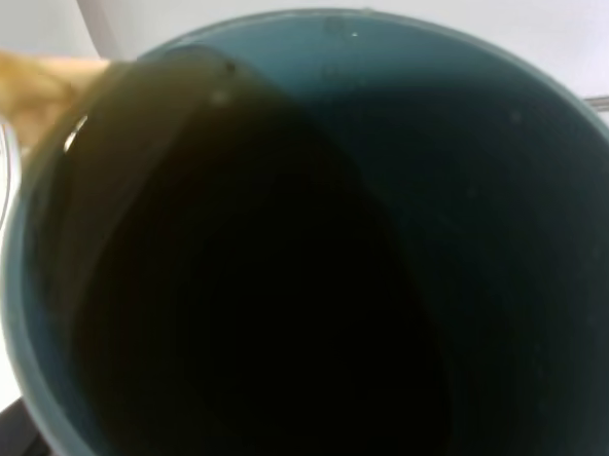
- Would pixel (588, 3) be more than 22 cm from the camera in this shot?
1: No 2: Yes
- 2
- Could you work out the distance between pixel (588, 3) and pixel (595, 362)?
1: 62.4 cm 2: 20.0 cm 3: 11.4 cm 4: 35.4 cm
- 4
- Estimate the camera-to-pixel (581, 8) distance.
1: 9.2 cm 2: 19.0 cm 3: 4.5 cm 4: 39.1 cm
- 4
